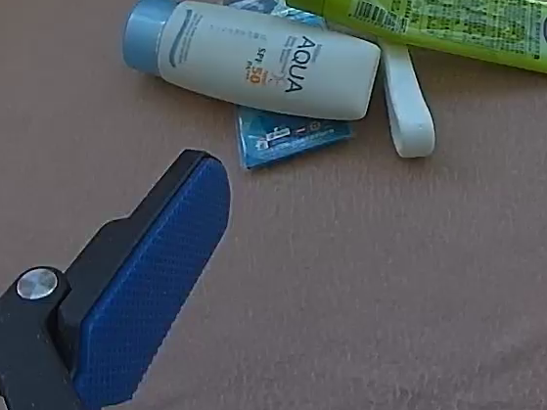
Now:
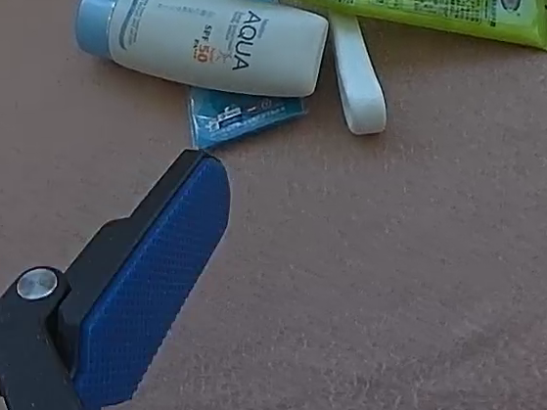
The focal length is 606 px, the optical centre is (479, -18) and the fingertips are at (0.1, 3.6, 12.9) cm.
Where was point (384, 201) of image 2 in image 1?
[428, 221]
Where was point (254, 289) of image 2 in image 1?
[298, 302]
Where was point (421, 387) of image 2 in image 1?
[461, 399]
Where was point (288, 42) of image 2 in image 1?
[341, 67]
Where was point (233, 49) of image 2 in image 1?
[286, 72]
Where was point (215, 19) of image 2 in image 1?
[268, 42]
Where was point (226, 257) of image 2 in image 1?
[267, 271]
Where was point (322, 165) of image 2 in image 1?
[368, 186]
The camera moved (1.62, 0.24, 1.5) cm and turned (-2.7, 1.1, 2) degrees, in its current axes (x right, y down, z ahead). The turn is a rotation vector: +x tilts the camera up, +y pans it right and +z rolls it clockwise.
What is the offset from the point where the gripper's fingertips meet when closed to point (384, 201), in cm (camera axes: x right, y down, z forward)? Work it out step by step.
In image 1: (428, 221)
Lens distortion: too large to triangulate
Estimated depth ≈ 23.9 cm
Right of the camera ≈ -4.0 cm
Down from the camera ≈ 9.1 cm
From the fingertips = (right, down, depth) − fingertips = (-4.0, 9.1, 23.9) − (0.1, 3.6, 12.9) = (-4.1, 5.5, 11.0) cm
Between the fingers? no
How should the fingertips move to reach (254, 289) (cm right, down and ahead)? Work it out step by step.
In image 1: (298, 302)
Lens distortion: too large to triangulate
Estimated depth ≈ 21.5 cm
Right of the camera ≈ -9.3 cm
Down from the camera ≈ 12.7 cm
From the fingertips = (right, down, depth) − fingertips = (-9.3, 12.7, 21.5) − (0.1, 3.6, 12.9) = (-9.4, 9.1, 8.6) cm
Between the fingers? no
